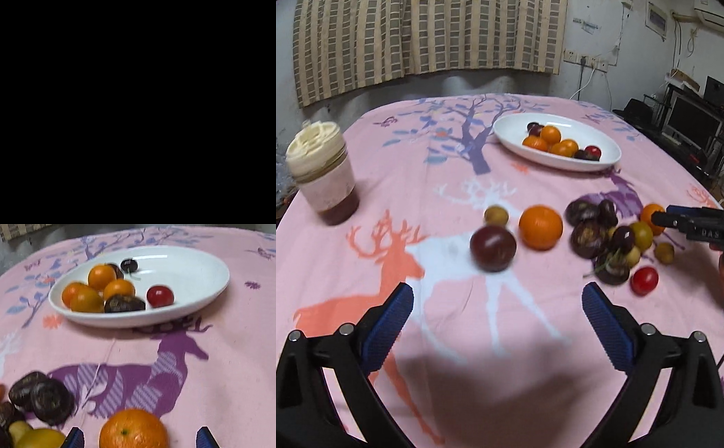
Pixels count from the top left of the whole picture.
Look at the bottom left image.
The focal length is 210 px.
farther-by the white oval plate at (192, 280) vs the point at (262, 418) (meters) = 0.176
the point at (107, 355) depth estimate (meters) = 0.209
the point at (96, 325) depth estimate (meters) = 0.221
the point at (220, 431) camera range (meters) = 0.129
